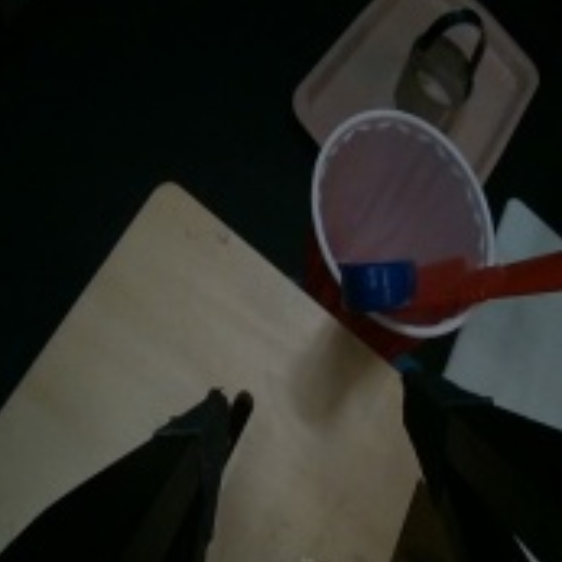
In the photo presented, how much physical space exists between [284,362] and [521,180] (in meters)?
0.275

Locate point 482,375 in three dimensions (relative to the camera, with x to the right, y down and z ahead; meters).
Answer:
(0.133, 0.047, 0.328)

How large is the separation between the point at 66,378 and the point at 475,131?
32.9 centimetres

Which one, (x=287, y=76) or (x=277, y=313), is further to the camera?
(x=287, y=76)

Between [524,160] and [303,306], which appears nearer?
[303,306]

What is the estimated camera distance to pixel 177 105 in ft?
1.158

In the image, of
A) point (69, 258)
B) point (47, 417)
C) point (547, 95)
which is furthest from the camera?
point (547, 95)

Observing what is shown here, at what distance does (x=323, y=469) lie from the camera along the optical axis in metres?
0.189

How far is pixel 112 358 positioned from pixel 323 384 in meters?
0.080

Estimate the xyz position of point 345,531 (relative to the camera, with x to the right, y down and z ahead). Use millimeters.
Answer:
(24, 69, 183)

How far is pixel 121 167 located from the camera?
0.331 metres

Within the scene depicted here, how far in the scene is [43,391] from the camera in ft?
0.596

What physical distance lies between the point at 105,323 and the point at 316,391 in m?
0.082

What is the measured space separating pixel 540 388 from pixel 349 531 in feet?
0.698

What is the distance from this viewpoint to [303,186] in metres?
0.350

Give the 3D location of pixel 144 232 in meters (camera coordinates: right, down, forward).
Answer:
(-0.054, -0.014, 0.208)

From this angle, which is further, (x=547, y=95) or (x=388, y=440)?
(x=547, y=95)

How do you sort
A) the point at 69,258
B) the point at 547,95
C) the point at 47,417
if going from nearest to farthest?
the point at 47,417 → the point at 69,258 → the point at 547,95

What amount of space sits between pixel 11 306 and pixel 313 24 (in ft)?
0.851

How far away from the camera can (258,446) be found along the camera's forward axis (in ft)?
0.614

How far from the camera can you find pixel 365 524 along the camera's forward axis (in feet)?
0.607

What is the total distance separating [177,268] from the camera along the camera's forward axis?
205 mm

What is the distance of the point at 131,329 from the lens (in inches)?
7.61
